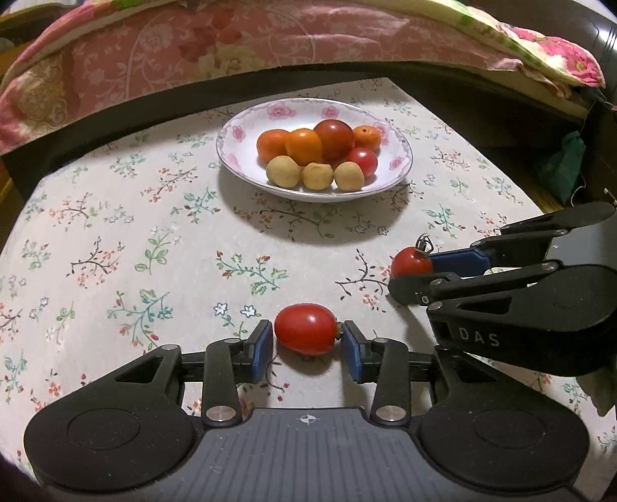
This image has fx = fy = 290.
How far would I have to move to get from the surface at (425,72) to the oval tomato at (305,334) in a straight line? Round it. Close to 50cm.
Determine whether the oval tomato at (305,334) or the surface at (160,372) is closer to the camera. Pretty sure it's the surface at (160,372).
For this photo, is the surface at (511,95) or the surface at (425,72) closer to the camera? The surface at (425,72), it seems.
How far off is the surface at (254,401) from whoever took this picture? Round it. Maybe 15cm.
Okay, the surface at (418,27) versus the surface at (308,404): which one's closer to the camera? It looks like the surface at (308,404) is nearer.
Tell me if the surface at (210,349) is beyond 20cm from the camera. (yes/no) No
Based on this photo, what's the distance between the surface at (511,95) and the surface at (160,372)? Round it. Around 83cm, point to point.
